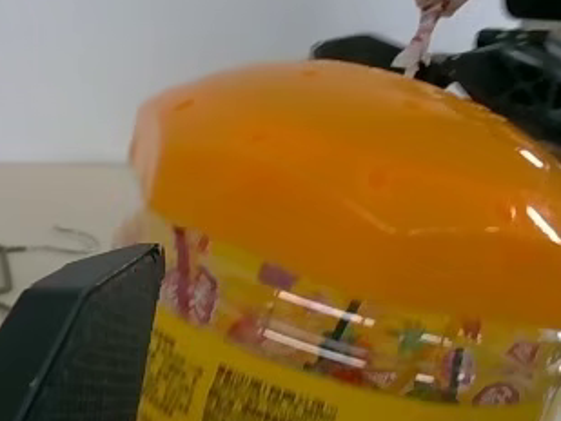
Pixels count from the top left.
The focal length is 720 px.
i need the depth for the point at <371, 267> Roughly 5.5 inches.
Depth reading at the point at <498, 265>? Roughly 5.6 inches.
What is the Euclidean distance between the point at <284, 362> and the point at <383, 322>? I get 0.9 inches.
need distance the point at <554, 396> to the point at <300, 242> approx 2.9 inches
